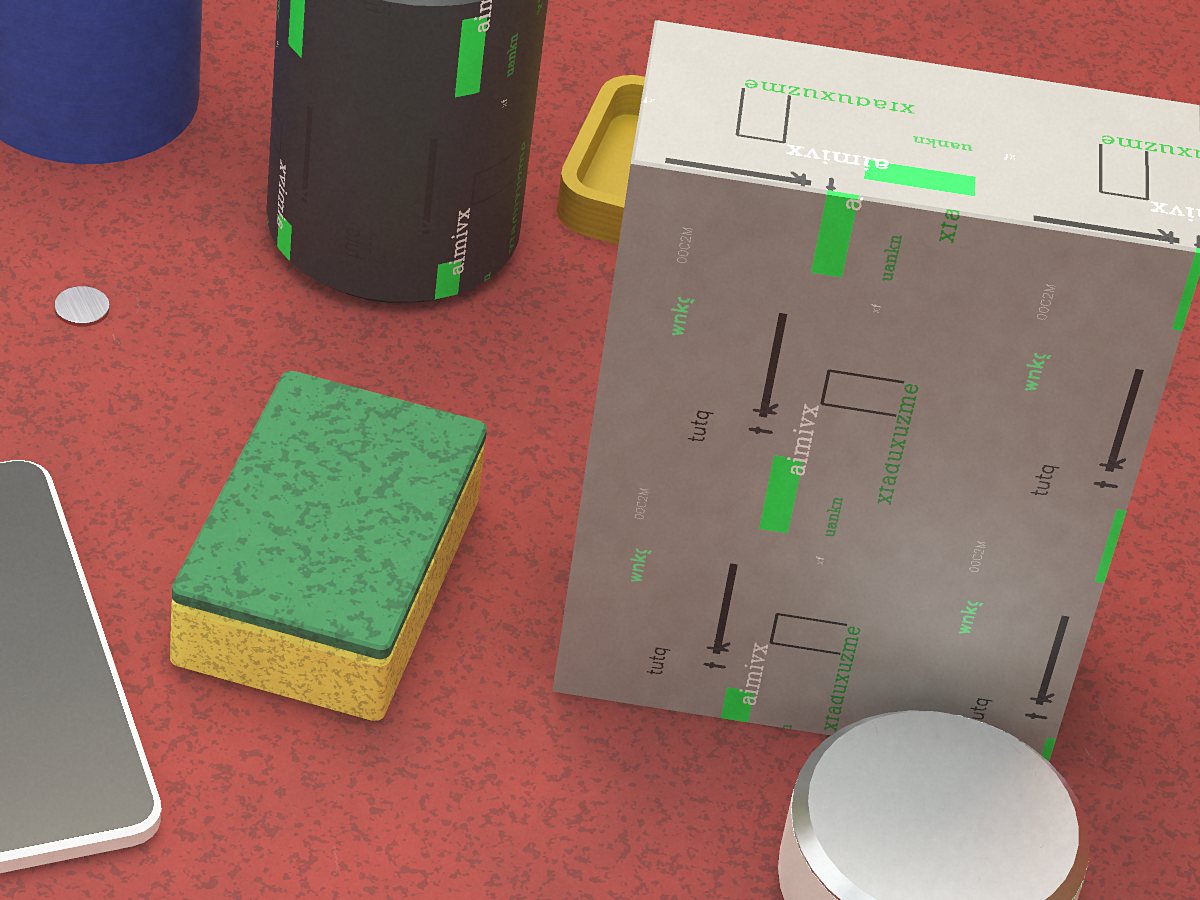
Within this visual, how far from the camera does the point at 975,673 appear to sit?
0.97 meters

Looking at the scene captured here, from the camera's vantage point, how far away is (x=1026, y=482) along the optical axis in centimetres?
91.4

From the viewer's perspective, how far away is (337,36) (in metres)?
1.04

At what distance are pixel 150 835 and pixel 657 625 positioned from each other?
0.16 meters

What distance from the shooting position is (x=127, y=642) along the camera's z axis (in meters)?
0.99

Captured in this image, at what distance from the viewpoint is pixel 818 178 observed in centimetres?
85.7

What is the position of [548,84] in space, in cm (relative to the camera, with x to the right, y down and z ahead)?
(-1.9, -13.4, 121.0)

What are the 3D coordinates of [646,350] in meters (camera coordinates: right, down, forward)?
(0.013, -0.027, 0.897)

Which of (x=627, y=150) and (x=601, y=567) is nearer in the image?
(x=601, y=567)

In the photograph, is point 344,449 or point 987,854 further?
point 344,449

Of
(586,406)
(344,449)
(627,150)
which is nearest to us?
(344,449)

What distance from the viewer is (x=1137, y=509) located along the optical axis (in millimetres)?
1081

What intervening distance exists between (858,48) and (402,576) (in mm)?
365

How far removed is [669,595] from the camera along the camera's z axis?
96.0cm

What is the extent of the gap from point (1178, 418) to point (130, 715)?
376 mm

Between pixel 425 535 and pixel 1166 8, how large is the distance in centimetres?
45.0

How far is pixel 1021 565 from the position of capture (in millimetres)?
936
